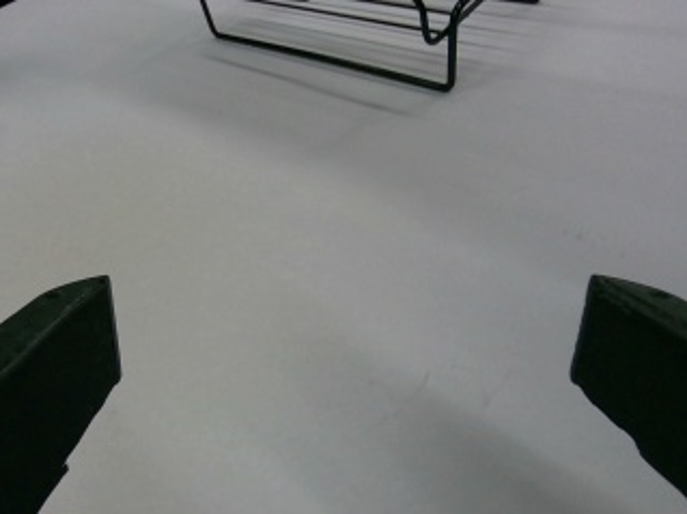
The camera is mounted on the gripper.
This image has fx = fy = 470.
depth check: the rack at column 352, row 41 vs the spot at column 455, row 392, which is farther
Return JSON. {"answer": "rack at column 352, row 41"}
From the camera's point of view, which is nearer: the spot at column 209, row 463 or the spot at column 627, row 155? Return JSON. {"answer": "spot at column 209, row 463"}
How far back from the lens is the spot at column 52, row 241? Give it in cm. A rough figure will do. Return JSON. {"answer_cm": 22}
In this picture, how far from the camera is the spot at column 685, row 61? Give it in cm. A rough figure will do. Return JSON. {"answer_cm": 24}
Give me the depth of the spot at column 207, row 353. Give it in cm. A rough figure will do. Return JSON. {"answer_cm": 17}
Taking 9 cm as the threshold, is the spot at column 567, row 112 beyond it from the camera? Return JSON. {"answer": true}
